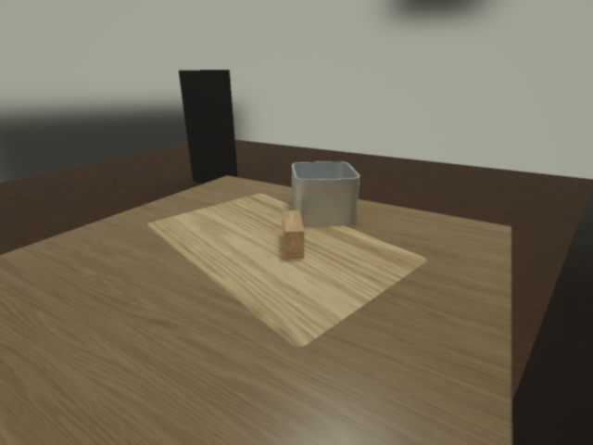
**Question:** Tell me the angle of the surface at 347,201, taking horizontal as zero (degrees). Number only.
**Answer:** 90

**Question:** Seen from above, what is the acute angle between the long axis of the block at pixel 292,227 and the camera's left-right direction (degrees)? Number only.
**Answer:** 85

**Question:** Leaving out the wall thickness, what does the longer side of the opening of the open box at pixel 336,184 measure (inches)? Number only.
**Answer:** 6

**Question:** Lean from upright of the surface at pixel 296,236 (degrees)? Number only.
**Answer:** 1

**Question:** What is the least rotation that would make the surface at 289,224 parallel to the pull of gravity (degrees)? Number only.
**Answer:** 90

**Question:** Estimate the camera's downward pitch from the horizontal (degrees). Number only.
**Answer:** 24

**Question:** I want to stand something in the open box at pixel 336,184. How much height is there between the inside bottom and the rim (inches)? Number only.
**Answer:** 4

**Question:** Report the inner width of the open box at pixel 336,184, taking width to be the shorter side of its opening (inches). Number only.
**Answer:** 6

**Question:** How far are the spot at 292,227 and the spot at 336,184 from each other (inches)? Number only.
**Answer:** 7

